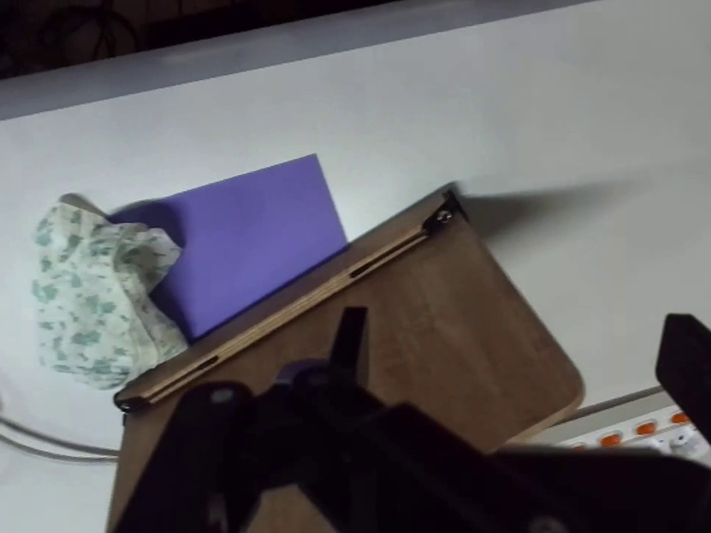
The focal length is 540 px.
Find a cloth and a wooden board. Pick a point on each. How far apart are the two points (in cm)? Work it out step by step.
Cloth: pixel (107, 335), depth ≈ 50.6 cm
Wooden board: pixel (469, 360), depth ≈ 40.0 cm
Difference across the image ≈ 32.6 cm
Depth difference = 50.6 - 40.0 = 10.6 cm
Distance = sqrt(difference across the image^2 + depth difference^2) = sqrt(32.6^2 + 10.6^2) = 34.3 cm
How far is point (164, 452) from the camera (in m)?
0.092
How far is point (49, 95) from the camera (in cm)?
49.6
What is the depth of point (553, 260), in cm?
59.1
